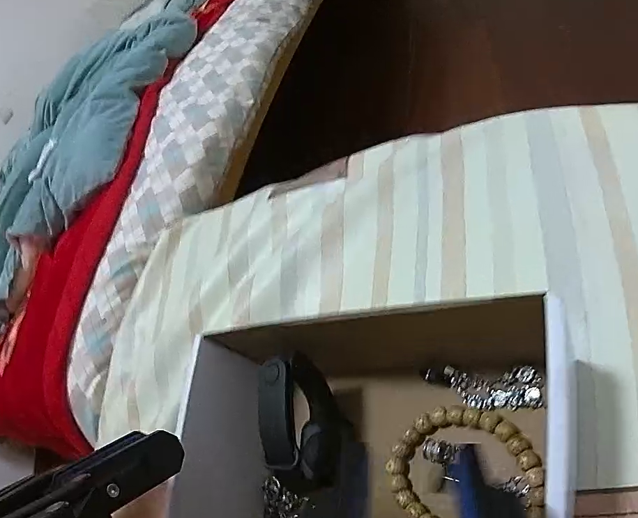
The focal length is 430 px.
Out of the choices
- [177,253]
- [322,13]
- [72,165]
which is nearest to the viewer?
[177,253]

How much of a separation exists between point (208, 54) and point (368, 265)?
2.173 feet

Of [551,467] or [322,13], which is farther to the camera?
[322,13]

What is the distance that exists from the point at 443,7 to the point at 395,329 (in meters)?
1.561

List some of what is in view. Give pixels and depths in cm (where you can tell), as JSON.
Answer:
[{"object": "black watch band", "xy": [293, 411]}, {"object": "wooden bead bracelet", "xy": [460, 418]}, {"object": "white cardboard box", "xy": [558, 390], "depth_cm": 10.5}]

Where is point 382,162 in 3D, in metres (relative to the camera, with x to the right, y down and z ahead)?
(0.044, -0.072, 0.309)

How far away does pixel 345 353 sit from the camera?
205 mm

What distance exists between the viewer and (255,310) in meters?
0.296

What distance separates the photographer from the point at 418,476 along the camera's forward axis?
18.2 centimetres

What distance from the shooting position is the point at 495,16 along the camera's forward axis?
1.141 metres

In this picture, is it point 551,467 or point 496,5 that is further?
point 496,5

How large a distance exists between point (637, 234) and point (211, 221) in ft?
1.208

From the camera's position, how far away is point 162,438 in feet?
0.505

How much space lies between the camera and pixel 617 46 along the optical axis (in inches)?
31.98

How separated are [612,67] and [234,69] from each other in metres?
0.839

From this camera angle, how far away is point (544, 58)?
92.4 centimetres

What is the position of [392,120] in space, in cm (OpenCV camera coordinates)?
(18.0, -37.5, 110.2)

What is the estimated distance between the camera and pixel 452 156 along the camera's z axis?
0.896 feet
